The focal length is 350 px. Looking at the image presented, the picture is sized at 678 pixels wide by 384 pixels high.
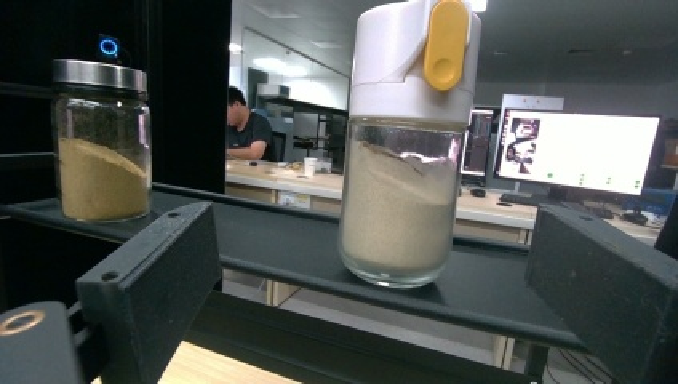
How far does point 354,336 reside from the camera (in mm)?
273

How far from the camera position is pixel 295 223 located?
0.268 meters

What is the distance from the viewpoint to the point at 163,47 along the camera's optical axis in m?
1.371

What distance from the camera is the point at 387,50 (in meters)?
0.153

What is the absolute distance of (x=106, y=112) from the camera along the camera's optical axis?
0.216 meters

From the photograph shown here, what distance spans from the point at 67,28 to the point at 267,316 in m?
1.438

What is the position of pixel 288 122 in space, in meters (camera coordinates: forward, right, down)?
(4.732, -0.682, -0.951)

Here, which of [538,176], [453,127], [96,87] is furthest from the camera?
[538,176]

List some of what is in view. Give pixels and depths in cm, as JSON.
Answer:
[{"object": "shaker jar", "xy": [403, 160], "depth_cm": 15.4}]

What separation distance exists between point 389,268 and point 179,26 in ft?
4.978

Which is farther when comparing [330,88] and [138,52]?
[330,88]

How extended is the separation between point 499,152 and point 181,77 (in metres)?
1.643

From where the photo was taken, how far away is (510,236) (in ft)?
4.274

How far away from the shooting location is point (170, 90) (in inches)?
54.50

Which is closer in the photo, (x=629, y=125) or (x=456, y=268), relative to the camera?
(x=456, y=268)

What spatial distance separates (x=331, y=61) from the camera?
531.9 centimetres

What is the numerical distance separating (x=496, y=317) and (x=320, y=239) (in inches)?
4.83

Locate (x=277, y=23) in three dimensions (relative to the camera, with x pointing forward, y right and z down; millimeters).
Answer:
(4841, -857, -2364)
